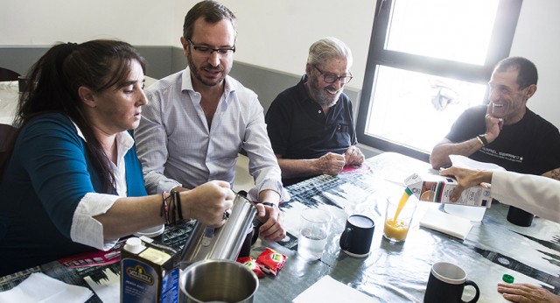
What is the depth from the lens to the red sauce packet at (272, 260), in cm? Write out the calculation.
Opposite edges: (258, 255), (282, 267)
Actual size parallel to the image plane ~ 7.2 cm
Size in the image = sqrt((282 - 258)**2 + (267 - 255)**2) = 27 px
Focal length ~ 410 px
Distance = focal length * actual size / size in the image = 410 * 7.2 / 27 = 109.3 cm
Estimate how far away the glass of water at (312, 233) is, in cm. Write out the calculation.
Opposite edges: (317, 207), (311, 260)
Actual size parallel to the image plane ~ 15.4 cm
Size in the image = sqrt((317 - 311)**2 + (260 - 207)**2) = 53 px
Distance = focal length * actual size / size in the image = 410 * 15.4 / 53 = 119.1 cm
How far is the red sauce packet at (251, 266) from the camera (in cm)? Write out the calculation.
Opposite edges: (239, 257), (264, 276)
Actual size parallel to the image plane ~ 8.1 cm
Size in the image = sqrt((264 - 239)**2 + (276 - 257)**2) = 31 px
Distance = focal length * actual size / size in the image = 410 * 8.1 / 31 = 107.1 cm
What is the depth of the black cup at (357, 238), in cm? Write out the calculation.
Opposite edges: (361, 214), (352, 256)
Actual size parallel to the image plane ~ 12.5 cm
Size in the image = sqrt((361 - 352)**2 + (256 - 214)**2) = 43 px
Distance = focal length * actual size / size in the image = 410 * 12.5 / 43 = 119.2 cm
